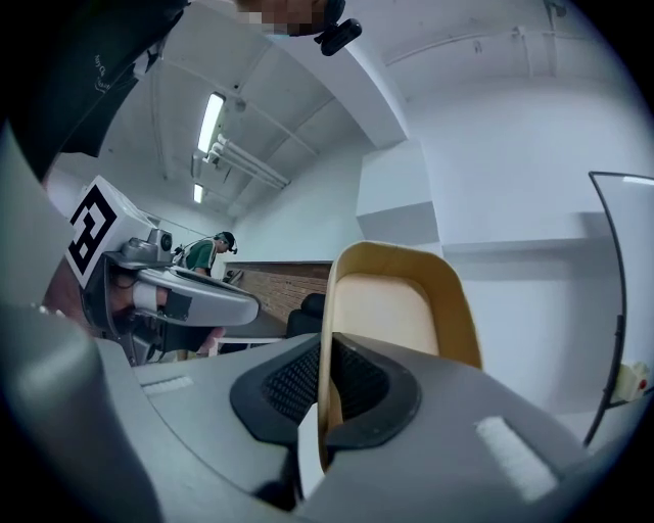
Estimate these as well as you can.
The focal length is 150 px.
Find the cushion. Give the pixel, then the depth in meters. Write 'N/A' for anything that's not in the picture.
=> N/A
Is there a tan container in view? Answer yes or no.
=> Yes
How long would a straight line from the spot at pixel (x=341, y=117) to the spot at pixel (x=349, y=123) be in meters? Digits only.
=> 0.11
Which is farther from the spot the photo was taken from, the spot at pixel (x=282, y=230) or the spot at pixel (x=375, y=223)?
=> spot at pixel (x=282, y=230)
